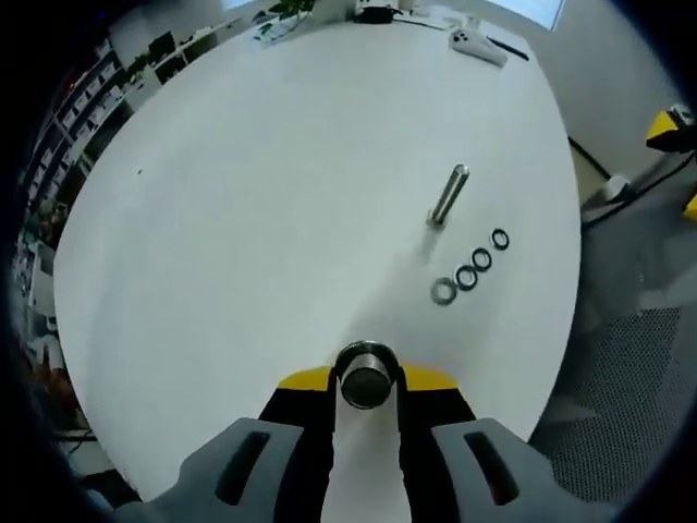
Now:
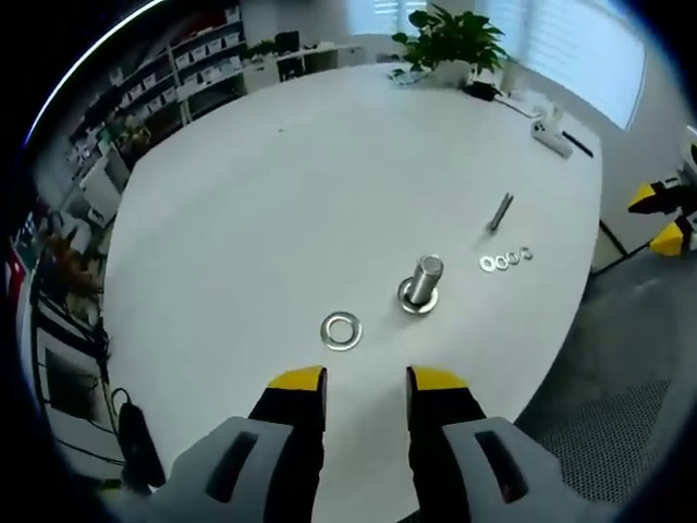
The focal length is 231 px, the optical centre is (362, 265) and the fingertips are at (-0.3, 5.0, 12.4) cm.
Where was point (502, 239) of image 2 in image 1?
[457, 228]
